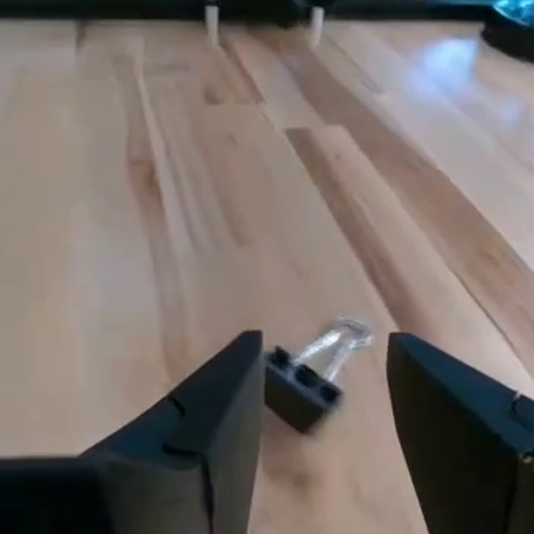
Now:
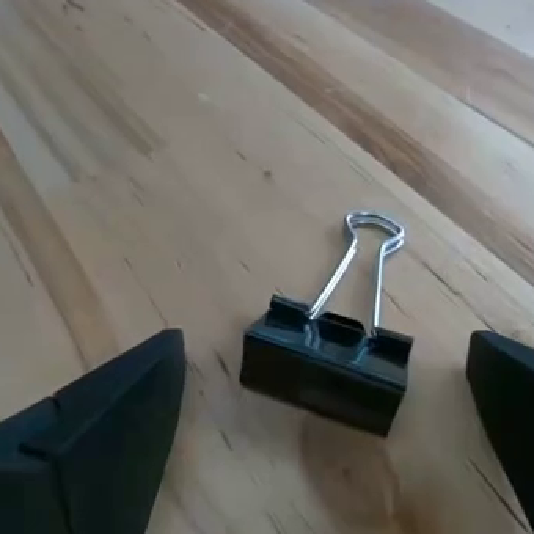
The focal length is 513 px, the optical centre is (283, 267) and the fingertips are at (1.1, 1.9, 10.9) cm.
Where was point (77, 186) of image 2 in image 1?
[197, 257]
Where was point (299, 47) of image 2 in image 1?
[361, 205]
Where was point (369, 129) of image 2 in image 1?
[379, 268]
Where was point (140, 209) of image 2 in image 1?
[226, 280]
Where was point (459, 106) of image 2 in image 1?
[450, 274]
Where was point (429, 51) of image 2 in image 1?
[448, 232]
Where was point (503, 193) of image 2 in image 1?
[450, 335]
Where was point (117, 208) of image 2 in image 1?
[213, 274]
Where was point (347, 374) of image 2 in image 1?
[304, 399]
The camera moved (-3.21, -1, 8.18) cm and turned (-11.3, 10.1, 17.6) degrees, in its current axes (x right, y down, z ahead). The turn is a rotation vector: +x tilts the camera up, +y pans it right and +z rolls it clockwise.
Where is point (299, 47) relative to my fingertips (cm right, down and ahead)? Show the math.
In image 1: (361, 205)
Lens distortion: small
Corrected for the turn = (361, 205) rotated by (11.3, -10.1, -17.6) degrees = (233, 93)
Parallax in x = 233 - 299 = -66 px
Pixels from centre = 233 - 283 = -50 px
Depth = (focal length × move right - pixels from centre × move ahead) / parallax = (513 × (-3.21) - (-50) × 8.18) / (-66) = (-1646.73 - (-409)) / (-66) = -1237.73 / (-66) = 18.8 cm
Right of the camera = (x - centre x) × depth / focal length = (299 - 283) × 18.8 / 513 = 0.6 cm
Down from the camera = (y - centre y) × depth / focal length = (47 - 267) × 18.8 / 513 = -8.1 cm
From the fingertips = (right, down, depth) - fingertips = (0.6, -8.1, 18.8) - (1.1, 1.9, 10.9) = (-0.5, -10.0, 7.9) cm
Is that point where the fingertips would close? no
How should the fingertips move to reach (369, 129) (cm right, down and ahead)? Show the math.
In image 1: (379, 268)
Lens distortion: small
Corrected for the turn = (379, 268) rotated by (11.3, -10.1, -17.6) degrees = (270, 152)
Parallax in x = 270 - 369 = -99 px
Pixels from centre = 270 - 283 = -13 px
Depth = (focal length × move right - pixels from centre × move ahead) / parallax = (513 × (-3.21) - (-13) × 8.18) / (-99) = (-1646.73 - (-106.34)) / (-99) = -1540.39 / (-99) = 15.6 cm
Right of the camera = (x - centre x) × depth / focal length = (369 - 283) × 15.6 / 513 = 2.6 cm
Down from the camera = (y - centre y) × depth / focal length = (129 - 267) × 15.6 / 513 = -4.2 cm
From the fingertips = (right, down, depth) - fingertips = (2.6, -4.2, 15.6) - (1.1, 1.9, 10.9) = (1.5, -6.1, 4.7) cm
Is that point where the fingertips would close? no
